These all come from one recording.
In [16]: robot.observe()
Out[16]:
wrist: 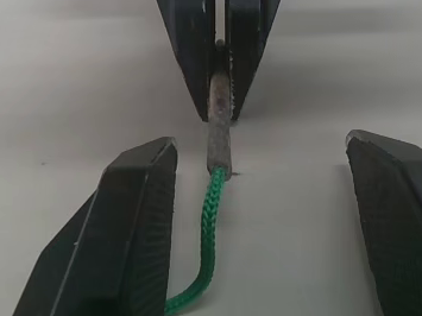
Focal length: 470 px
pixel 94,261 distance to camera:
6.2 cm
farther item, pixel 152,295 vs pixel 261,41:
Pixel 261,41
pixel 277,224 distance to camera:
10.5 cm
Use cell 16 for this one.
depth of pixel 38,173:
12.0 cm
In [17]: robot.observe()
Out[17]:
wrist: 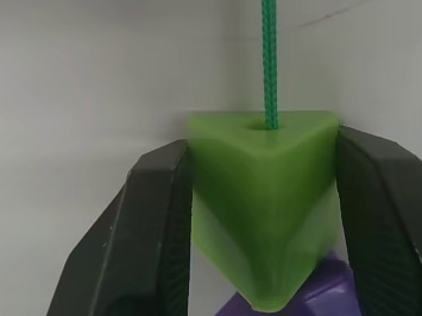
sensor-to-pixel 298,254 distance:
9.3 cm
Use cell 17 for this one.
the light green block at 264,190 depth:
8.3 cm
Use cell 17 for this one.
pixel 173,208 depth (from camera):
7.2 cm
